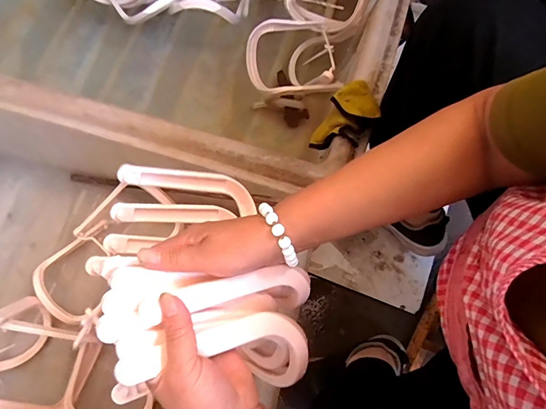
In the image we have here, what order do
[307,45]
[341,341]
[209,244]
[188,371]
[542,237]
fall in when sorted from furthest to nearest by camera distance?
[307,45] > [341,341] > [209,244] > [188,371] > [542,237]

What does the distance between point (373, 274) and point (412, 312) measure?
0.11 meters

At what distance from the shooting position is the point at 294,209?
31.2cm

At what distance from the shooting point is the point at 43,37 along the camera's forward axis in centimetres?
88.3

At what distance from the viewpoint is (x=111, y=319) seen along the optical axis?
288 mm

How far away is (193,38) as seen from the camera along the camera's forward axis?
916 millimetres

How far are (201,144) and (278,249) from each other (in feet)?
1.15

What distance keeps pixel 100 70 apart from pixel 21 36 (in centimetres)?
23.0

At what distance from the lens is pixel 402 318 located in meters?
0.76

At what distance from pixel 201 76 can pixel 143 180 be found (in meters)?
0.52

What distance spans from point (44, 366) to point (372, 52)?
918 mm

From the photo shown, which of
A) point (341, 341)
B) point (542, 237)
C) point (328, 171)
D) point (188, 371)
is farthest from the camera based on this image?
point (341, 341)

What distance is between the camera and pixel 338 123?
2.024 feet

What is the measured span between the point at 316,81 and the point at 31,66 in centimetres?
66.7

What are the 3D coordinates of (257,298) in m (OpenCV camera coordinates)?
(-0.016, 0.095, 0.360)

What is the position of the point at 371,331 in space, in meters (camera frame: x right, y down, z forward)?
(0.208, 0.270, 0.763)

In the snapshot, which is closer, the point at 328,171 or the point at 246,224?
the point at 246,224

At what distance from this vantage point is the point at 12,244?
0.80 meters

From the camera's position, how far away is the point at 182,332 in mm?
275

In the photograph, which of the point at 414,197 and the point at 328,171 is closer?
the point at 414,197

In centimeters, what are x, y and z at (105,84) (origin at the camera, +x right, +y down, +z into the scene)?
(-39.2, -28.0, 85.1)

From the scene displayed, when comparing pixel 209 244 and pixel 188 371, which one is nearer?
pixel 188 371

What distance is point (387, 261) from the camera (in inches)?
31.45
